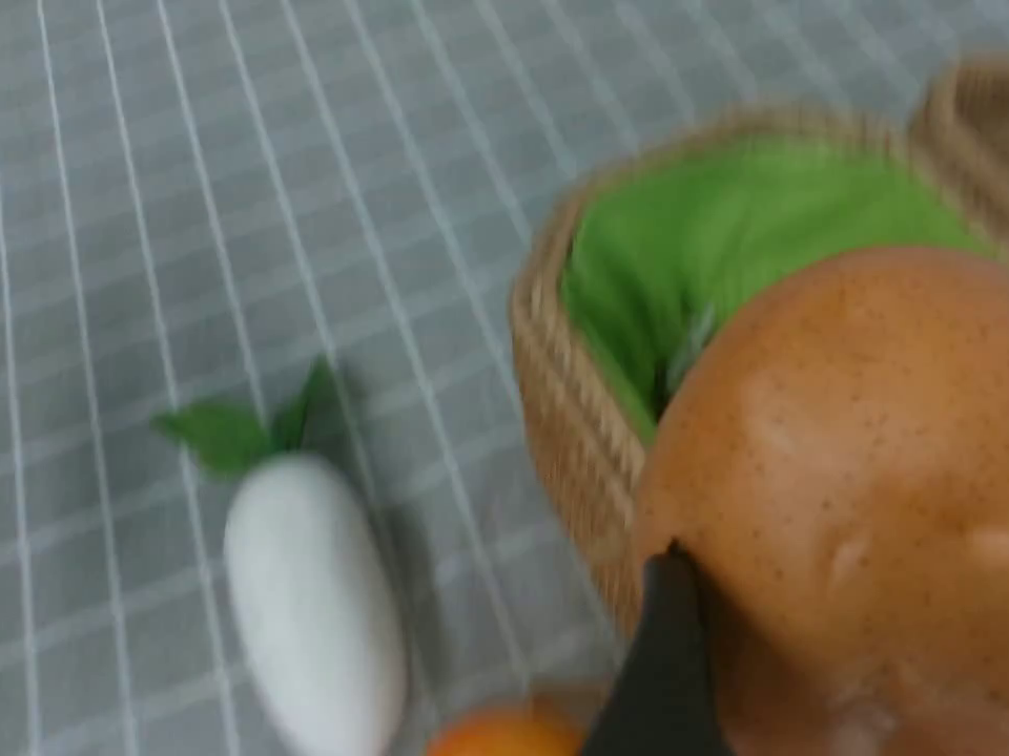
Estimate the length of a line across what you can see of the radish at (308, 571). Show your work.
Physical size ≈ 6.0 cm
Edge pixels: (231, 597), (375, 549)
Size in the image = √((375 − 231)² + (597 − 549)²) = 152 px
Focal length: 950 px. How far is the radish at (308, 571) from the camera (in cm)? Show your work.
Depth = focal length × physical size ÷ size in the image = 950 × 6.0 ÷ 152 = 37.5 cm
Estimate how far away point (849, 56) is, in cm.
58.8
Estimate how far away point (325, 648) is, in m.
0.376
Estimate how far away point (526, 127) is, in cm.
57.9
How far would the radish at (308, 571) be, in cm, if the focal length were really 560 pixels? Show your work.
Depth = focal length × physical size ÷ size in the image = 560 × 6.0 ÷ 152 = 22.1 cm
